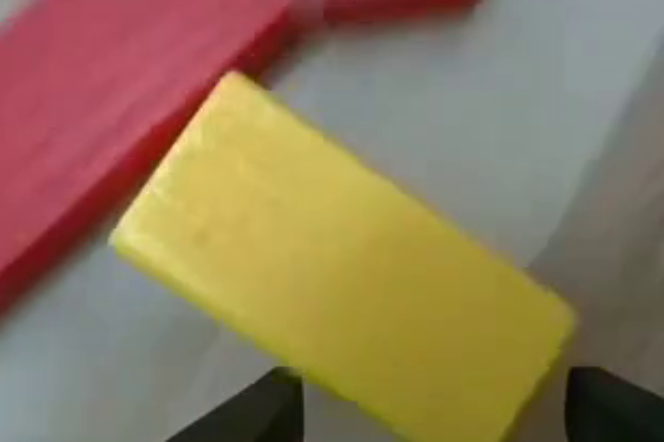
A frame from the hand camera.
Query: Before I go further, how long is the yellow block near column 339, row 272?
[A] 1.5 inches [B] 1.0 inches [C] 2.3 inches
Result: [C]
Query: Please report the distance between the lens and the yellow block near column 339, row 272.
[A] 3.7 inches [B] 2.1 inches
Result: [A]
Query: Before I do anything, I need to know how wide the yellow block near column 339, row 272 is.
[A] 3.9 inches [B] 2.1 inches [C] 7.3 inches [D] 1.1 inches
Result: [D]
